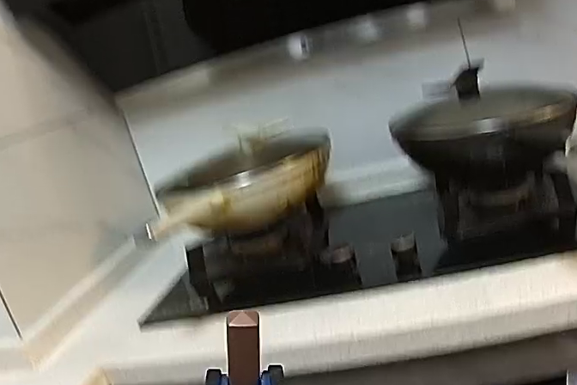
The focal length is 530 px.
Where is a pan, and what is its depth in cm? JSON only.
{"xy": [245, 187], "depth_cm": 81.1}
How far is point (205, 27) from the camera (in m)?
1.000
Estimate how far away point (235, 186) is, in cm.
81.1
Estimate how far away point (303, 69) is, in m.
1.096
